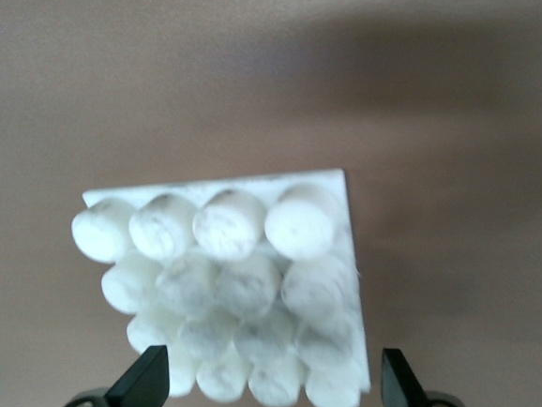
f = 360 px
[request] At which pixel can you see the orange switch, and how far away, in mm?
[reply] I don't see the orange switch anywhere in the frame.
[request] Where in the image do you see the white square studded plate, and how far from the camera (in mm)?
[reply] (230,293), 160 millimeters
